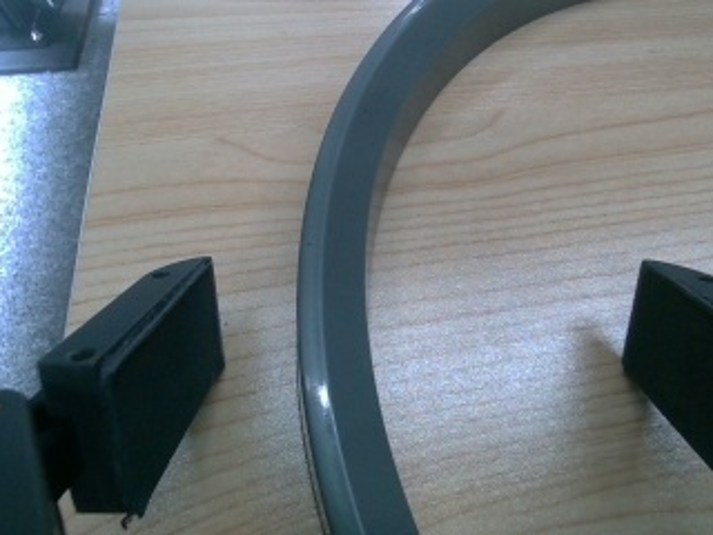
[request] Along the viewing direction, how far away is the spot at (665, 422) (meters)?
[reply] About 0.093 m.
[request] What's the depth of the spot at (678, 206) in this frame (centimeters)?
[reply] About 11.5 cm.
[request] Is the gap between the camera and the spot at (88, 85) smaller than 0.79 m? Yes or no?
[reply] No.
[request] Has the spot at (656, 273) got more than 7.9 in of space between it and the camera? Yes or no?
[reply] No.
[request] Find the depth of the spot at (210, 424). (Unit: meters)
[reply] About 0.098 m.
